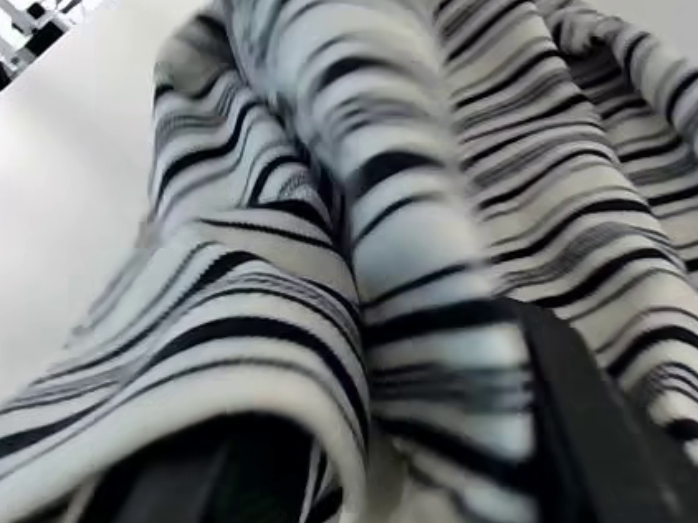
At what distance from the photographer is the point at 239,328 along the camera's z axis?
0.206ft

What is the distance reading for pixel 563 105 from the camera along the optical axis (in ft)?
0.444

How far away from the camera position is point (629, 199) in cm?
11.1

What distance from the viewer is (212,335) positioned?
6.2cm

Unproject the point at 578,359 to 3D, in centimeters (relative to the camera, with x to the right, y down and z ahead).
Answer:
(2.8, 1.2, 5.9)

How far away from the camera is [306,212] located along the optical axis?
3.33 inches

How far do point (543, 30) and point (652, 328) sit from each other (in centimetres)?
10.6

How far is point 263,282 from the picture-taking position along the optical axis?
0.069 metres

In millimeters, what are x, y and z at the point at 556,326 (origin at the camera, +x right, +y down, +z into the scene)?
(27, 8, 62)

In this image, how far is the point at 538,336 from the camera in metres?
0.061

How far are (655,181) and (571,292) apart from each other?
1.61 inches

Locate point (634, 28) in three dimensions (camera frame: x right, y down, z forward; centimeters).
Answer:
(8.0, -6.5, 13.4)

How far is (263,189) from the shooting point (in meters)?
0.101

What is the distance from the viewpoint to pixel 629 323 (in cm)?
9.3
